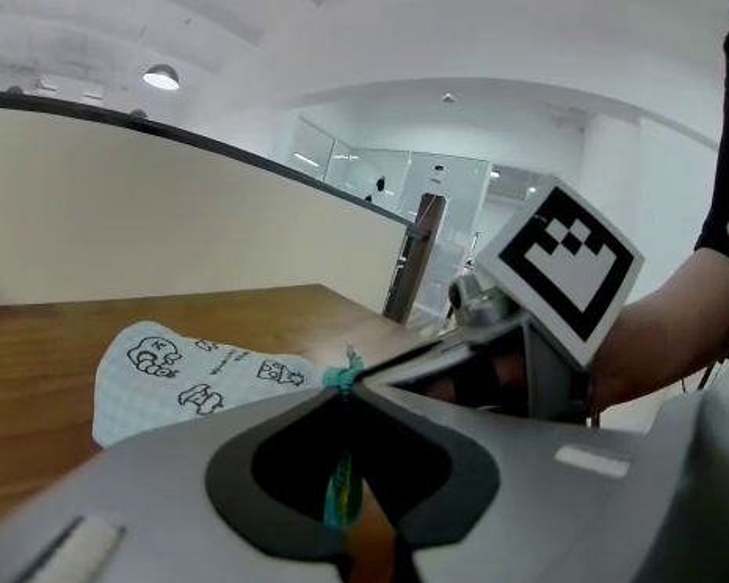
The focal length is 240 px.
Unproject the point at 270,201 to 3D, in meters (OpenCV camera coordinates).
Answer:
(-0.190, -0.182, 0.434)

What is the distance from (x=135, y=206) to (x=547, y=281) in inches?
17.39

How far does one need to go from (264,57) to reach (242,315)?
13.367ft

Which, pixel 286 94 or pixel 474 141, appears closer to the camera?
pixel 286 94

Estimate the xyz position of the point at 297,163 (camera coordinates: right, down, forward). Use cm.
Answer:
(-104.6, -201.1, 330.4)

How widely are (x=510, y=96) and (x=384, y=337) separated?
6.556 feet

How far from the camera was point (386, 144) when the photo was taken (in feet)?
11.62

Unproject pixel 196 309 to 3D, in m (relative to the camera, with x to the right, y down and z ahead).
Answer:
(-0.265, 0.033, 0.324)

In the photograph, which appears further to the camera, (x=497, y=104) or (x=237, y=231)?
(x=497, y=104)

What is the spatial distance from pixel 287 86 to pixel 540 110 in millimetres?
3369

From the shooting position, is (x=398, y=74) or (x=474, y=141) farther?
(x=474, y=141)

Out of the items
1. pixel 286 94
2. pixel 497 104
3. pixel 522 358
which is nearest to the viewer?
pixel 522 358

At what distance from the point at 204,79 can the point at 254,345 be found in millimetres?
5605

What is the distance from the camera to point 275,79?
2.22 m

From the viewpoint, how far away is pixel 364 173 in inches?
155.61

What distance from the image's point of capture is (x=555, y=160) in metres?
2.40

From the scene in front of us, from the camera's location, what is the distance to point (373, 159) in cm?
379.7

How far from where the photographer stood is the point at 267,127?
2726 mm

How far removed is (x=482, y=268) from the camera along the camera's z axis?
0.09 m

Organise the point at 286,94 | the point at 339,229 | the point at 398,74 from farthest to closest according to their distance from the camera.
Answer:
the point at 286,94 > the point at 398,74 > the point at 339,229

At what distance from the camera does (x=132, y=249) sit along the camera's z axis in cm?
25.3

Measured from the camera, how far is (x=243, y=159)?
1.184 feet

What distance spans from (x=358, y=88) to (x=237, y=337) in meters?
2.44
